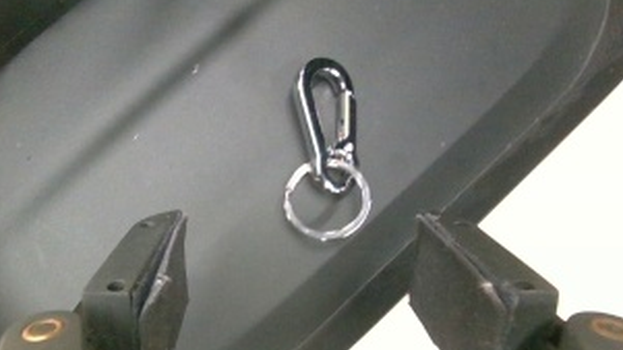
(1) Find the true width of the shiny metal carabiner. I need it in centimetres. Round it. Digits only.
Solution: 2
(2) how long is the thing, the shiny metal carabiner
I need it in centimetres. Round it. Digits only.
Solution: 5
